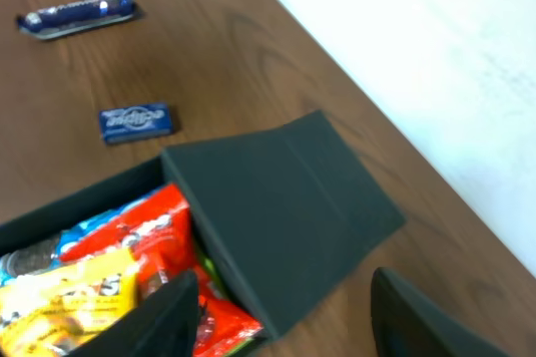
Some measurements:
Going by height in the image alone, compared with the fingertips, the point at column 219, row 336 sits lower.
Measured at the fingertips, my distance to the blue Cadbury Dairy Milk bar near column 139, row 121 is 34 centimeters.
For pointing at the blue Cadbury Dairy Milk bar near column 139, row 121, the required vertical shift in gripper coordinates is down.
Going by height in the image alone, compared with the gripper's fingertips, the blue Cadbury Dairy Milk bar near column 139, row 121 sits higher.
